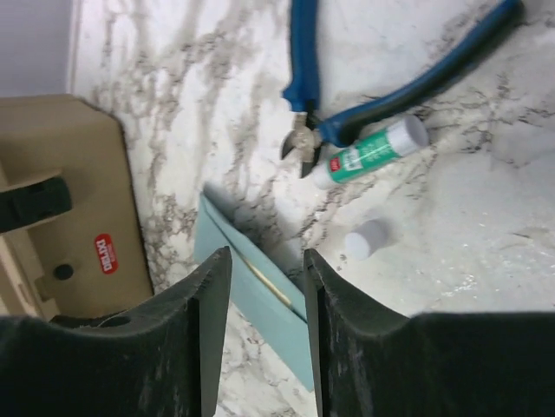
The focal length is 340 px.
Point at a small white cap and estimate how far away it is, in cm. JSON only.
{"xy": [368, 236], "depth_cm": 21.4}
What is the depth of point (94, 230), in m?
0.507
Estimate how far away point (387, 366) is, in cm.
4.3
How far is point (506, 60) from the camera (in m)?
0.147
